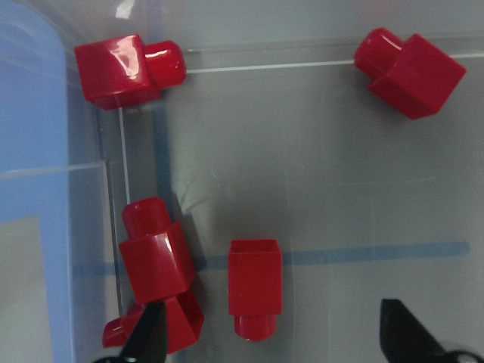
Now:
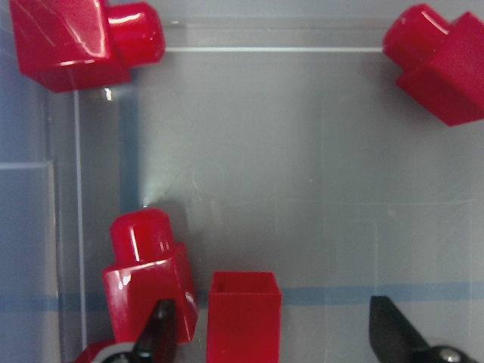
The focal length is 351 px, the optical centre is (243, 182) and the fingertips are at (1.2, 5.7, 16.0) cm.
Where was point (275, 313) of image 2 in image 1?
[277, 266]
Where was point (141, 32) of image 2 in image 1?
[169, 63]
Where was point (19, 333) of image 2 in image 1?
[88, 291]
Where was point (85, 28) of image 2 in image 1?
[129, 65]
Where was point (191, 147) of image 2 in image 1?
[209, 146]
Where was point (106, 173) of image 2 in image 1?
[146, 169]
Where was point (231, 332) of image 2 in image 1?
[246, 280]
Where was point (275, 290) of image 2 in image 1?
[277, 250]
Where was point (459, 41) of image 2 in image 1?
[410, 56]
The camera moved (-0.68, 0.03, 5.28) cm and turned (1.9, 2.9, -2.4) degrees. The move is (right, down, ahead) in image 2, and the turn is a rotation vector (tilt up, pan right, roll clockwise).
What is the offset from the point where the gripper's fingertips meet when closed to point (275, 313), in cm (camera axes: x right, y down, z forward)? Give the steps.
Same point in image 1: (277, 266)
Lens distortion: small
Without the rotation = (277, 266) rotated by (-1.9, -2.9, 2.4) degrees = (256, 279)
Parallax in y = 279 - 313 = -34 px
Pixels from centre = 279 - 182 = 97 px
Depth = (focal length · move down - pixels from centre · move ahead) / parallax = (351 · 0.03 - 97 · 5.28) / (-34) = (10.53 - 512.16) / (-34) = -501.63 / (-34) = 14.8 cm
Right of the camera = (x - centre x) · depth / focal length = (275 - 243) · 14.8 / 351 = 1.3 cm
Down from the camera = (y - centre y) · depth / focal length = (313 - 182) · 14.8 / 351 = 5.5 cm
From the fingertips = (right, down, depth) - fingertips = (1.3, 5.5, 14.8) - (1.2, 5.7, 16.0) = (0.1, -0.2, -1.2) cm
Between the fingers? yes
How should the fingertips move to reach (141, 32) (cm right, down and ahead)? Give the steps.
Same point in image 1: (169, 63)
Lens distortion: small
Without the rotation = (169, 63) rotated by (-1.9, -2.9, 2.4) degrees = (156, 71)
Parallax in y = 71 - 32 = 39 px
Pixels from centre = 71 - 182 = -111 px
Depth = (focal length · move down - pixels from centre · move ahead) / parallax = (351 · 0.03 - (-111) · 5.28) / 39 = (10.53 - (-586.08)) / 39 = 596.61 / 39 = 15.3 cm
Right of the camera = (x - centre x) · depth / focal length = (141 - 243) · 15.3 / 351 = -4.4 cm
Down from the camera = (y - centre y) · depth / focal length = (32 - 182) · 15.3 / 351 = -6.5 cm
From the fingertips = (right, down, depth) - fingertips = (-4.4, -6.5, 15.3) - (1.2, 5.7, 16.0) = (-5.6, -12.2, -0.7) cm
Between the fingers? no
